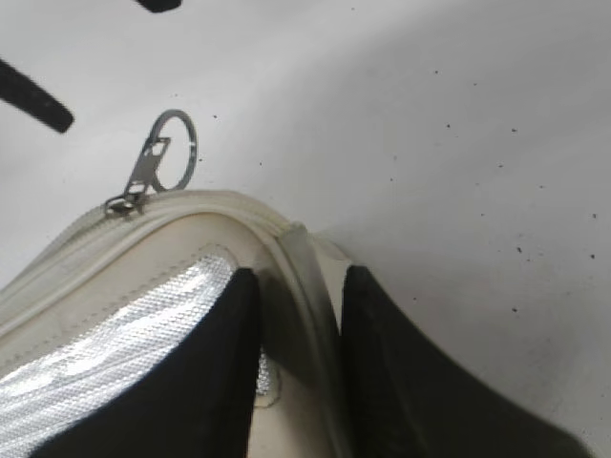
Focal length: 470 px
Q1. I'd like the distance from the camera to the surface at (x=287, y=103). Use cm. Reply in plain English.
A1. The depth is 25.1 cm.

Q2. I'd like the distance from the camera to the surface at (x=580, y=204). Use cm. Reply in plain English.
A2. The depth is 20.8 cm.

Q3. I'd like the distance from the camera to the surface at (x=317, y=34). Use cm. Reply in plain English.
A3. The depth is 24.9 cm.

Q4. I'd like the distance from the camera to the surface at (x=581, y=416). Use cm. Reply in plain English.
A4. The depth is 20.1 cm.

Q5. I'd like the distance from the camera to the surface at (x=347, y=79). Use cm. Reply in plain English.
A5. The depth is 24.3 cm.

